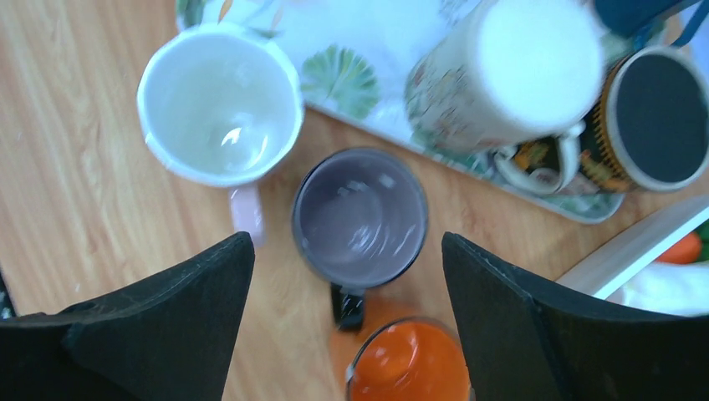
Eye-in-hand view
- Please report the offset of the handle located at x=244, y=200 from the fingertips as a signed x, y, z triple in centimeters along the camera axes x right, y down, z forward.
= [-5.3, -1.7, 4.8]
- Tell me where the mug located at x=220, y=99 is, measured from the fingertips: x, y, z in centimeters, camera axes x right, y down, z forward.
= [-7.9, -8.2, 8.4]
